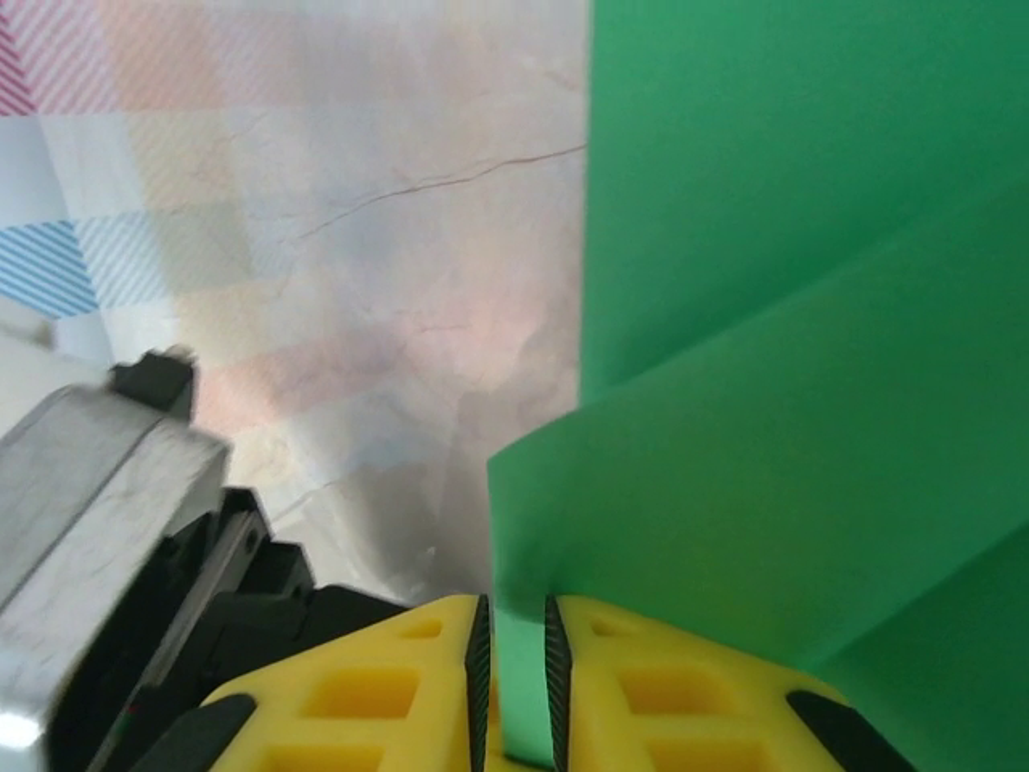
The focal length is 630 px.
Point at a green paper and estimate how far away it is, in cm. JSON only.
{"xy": [780, 486], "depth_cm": 6.3}
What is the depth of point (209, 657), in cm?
12.2
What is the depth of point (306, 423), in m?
0.21
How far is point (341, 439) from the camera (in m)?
0.19
